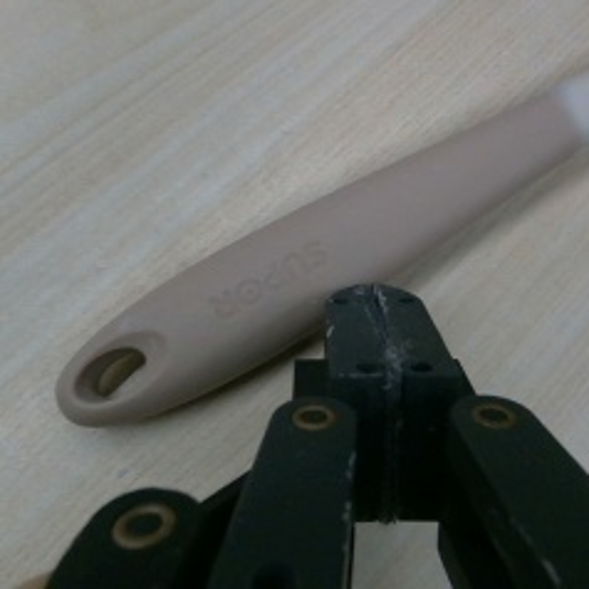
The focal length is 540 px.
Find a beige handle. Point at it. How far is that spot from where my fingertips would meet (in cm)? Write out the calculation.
Where the fingertips would meet: pixel (372, 328), depth ≈ 11.4 cm
Beige handle: pixel (219, 320), depth ≈ 10.9 cm
Forward = object depth - fingertip depth = 10.9 - 11.4 = -0.5 cm
Right of the fingertips ≈ -3.2 cm
Down from the fingertips ≈ -0.2 cm
Distance = √(forward² + right² + down²) = √((-0.5)² + (-3.2)² + (-0.2)²) = 3.2 cm
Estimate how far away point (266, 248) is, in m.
0.114
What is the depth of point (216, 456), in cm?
11.4
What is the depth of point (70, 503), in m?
0.110
